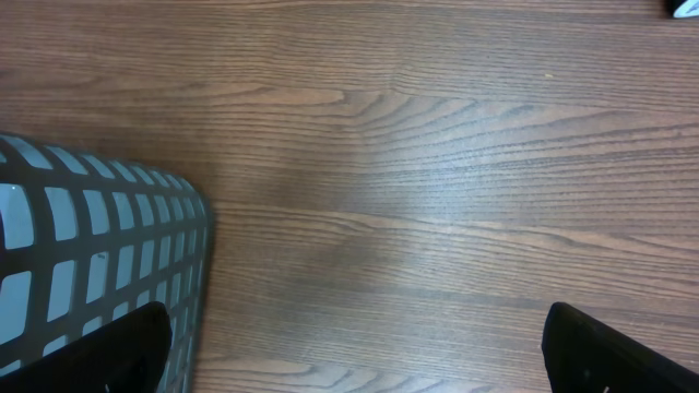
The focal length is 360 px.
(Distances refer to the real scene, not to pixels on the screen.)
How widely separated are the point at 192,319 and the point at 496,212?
1.038 ft

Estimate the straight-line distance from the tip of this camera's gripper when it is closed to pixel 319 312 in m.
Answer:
0.287

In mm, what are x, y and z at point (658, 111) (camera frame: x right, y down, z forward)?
(294, -82, 336)

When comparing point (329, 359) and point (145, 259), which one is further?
point (329, 359)

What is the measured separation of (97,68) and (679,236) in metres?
0.617

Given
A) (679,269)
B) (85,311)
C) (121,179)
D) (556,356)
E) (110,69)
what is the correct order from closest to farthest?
(556,356), (85,311), (121,179), (679,269), (110,69)

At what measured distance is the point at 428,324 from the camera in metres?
0.358

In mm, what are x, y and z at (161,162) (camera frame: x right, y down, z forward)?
(-203, -38, 376)

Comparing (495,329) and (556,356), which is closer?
(556,356)

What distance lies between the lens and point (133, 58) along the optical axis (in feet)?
1.234

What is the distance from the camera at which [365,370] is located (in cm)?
36.5

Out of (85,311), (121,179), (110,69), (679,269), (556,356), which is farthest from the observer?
(110,69)

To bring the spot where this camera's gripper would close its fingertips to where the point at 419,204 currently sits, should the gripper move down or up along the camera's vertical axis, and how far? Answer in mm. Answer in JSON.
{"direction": "up", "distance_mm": 27}

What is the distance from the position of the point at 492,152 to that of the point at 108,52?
416mm

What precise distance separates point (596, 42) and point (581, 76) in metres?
0.036

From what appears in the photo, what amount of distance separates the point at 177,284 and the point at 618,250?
16.02 inches

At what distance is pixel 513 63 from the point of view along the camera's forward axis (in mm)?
346

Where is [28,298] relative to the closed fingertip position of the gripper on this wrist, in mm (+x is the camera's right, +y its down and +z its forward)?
(-134, 8, 52)

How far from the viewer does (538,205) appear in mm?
347

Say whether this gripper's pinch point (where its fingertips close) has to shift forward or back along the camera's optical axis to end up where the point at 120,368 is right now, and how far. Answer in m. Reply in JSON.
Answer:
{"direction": "back", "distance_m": 0.019}

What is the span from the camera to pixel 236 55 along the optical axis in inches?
14.45

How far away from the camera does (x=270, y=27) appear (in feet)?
1.194

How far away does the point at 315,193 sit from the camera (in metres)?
0.364

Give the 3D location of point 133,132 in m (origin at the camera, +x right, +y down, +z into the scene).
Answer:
(-0.233, -0.070, 0.378)

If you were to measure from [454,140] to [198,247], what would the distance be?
26.6 centimetres

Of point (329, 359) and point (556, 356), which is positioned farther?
point (329, 359)

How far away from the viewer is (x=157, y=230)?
247 mm
